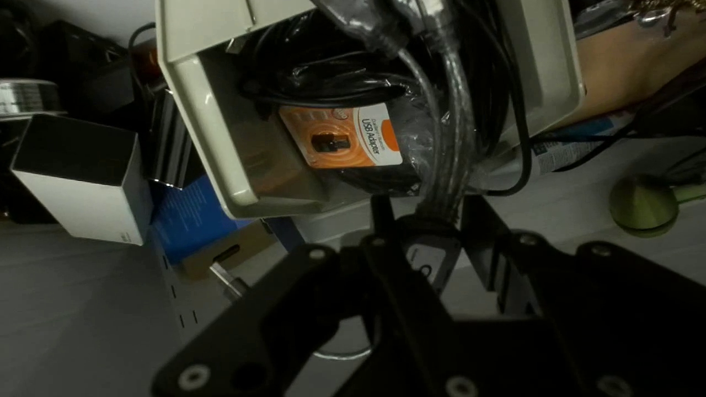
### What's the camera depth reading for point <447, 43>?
Around 14.5 cm.

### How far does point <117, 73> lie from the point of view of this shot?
Around 29.9 cm.

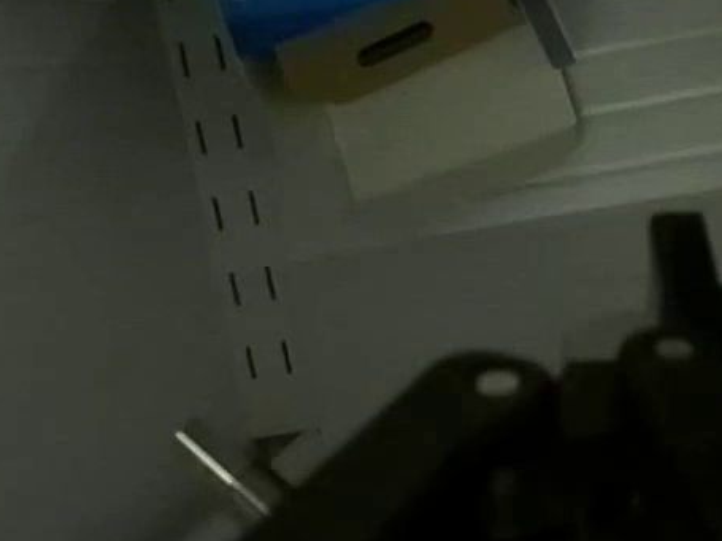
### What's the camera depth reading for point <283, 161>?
Around 56.4 cm.

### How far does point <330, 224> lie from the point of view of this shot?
Around 56.3 cm.

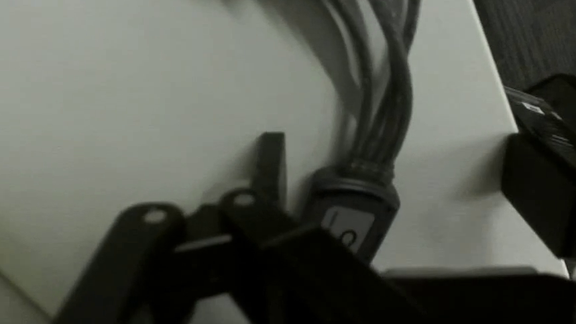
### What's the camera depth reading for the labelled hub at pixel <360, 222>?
Around 15.1 cm.

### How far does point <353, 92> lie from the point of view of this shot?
Around 15.2 cm.

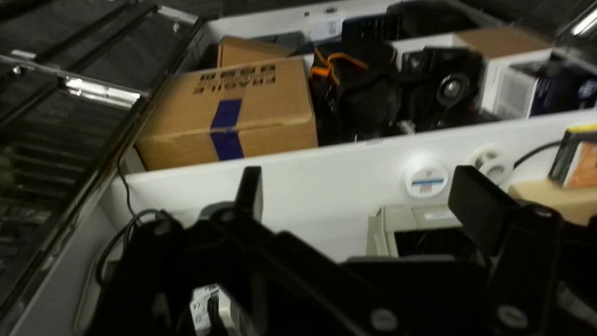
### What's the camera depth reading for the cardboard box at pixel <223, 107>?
Around 76.6 cm.

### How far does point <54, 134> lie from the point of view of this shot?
Around 60.0 cm.

